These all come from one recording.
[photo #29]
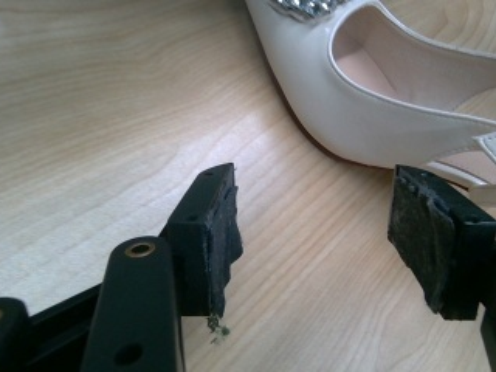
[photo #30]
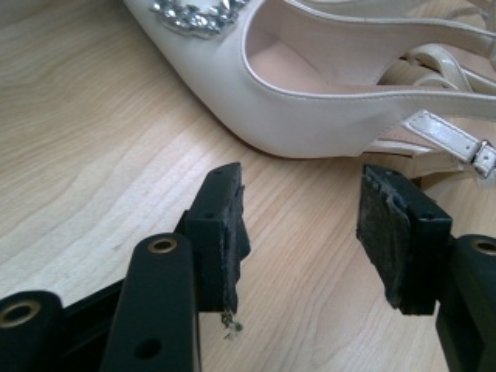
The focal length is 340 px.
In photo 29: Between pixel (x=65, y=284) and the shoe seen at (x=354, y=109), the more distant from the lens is the shoe seen at (x=354, y=109).
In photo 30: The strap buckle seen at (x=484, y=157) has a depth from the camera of 14 cm.
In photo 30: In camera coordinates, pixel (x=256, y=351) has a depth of 14 cm.
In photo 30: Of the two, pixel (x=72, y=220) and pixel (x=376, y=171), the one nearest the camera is pixel (x=376, y=171).
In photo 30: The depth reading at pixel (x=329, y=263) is 17 cm.
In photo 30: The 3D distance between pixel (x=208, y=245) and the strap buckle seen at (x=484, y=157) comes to 13 cm.
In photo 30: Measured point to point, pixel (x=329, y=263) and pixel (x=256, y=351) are 5 cm apart.
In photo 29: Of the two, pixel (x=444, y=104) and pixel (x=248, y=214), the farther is pixel (x=444, y=104).
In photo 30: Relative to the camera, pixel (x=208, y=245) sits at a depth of 7 cm.
